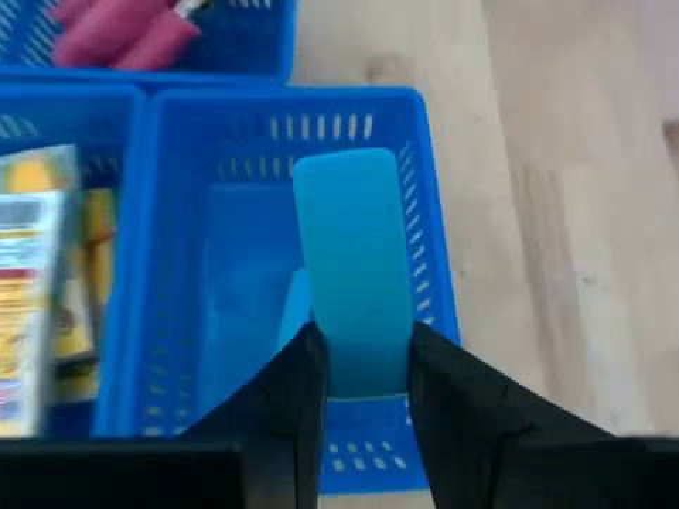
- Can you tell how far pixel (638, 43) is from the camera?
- 28.9 centimeters
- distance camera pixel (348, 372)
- 9.4 centimeters
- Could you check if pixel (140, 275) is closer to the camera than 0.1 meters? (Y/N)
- N
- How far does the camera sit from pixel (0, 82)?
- 18.7 centimeters
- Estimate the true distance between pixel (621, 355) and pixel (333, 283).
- 18.9 centimeters
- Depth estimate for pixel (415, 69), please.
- 26.9 centimeters
